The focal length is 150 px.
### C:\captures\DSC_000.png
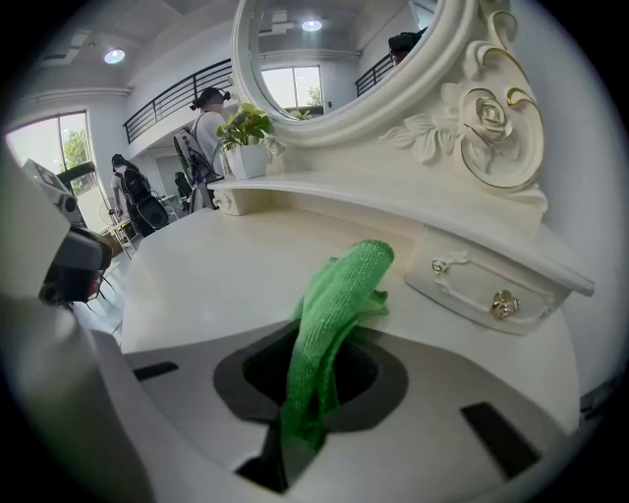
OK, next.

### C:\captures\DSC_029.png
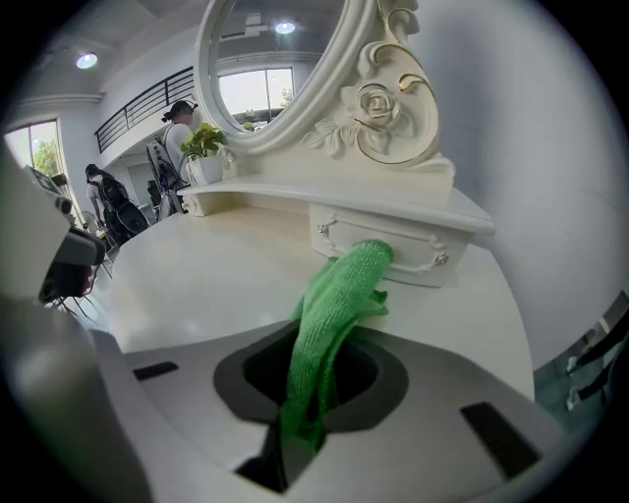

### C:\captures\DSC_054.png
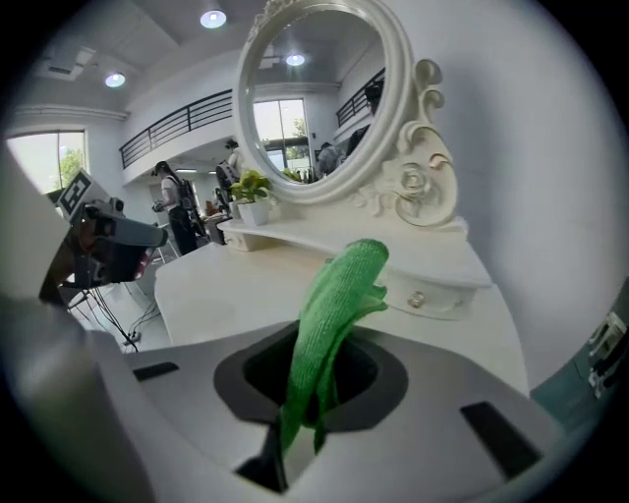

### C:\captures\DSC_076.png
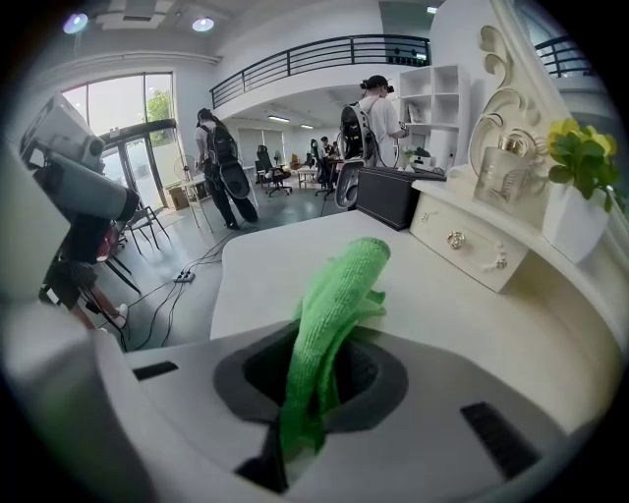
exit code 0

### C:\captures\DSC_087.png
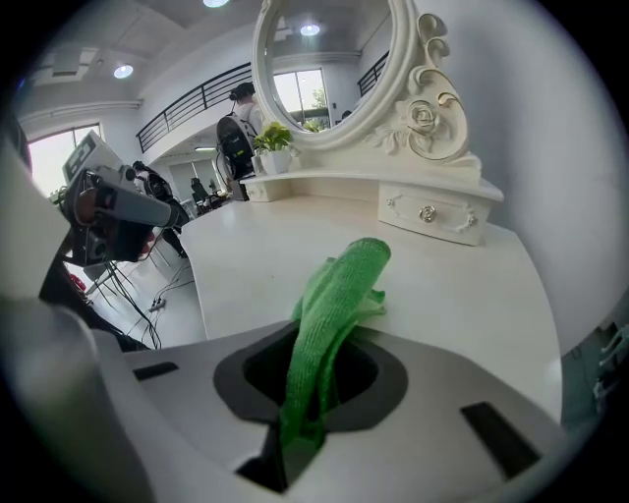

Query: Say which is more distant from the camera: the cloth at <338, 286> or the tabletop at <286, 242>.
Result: The tabletop.
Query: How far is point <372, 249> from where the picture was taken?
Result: Approx. 7.9cm.
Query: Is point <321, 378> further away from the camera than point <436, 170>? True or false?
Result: False.
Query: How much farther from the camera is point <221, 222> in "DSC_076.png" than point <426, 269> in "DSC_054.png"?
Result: 207.3cm.
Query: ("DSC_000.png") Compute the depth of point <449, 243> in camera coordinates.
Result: Approx. 9.3cm.
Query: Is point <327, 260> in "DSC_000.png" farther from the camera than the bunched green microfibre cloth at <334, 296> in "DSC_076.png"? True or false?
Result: True.
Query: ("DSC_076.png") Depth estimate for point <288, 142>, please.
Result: Approx. 432.8cm.
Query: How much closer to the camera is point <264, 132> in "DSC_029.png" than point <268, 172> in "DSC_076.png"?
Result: 268.7cm.
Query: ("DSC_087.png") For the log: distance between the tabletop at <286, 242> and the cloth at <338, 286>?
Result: Approx. 18.8cm.
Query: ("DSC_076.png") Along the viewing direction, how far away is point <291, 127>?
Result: Approx. 413.0cm.
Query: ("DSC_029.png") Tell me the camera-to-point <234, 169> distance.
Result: Approx. 37.3cm.
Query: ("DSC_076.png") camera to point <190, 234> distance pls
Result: Approx. 198.5cm.
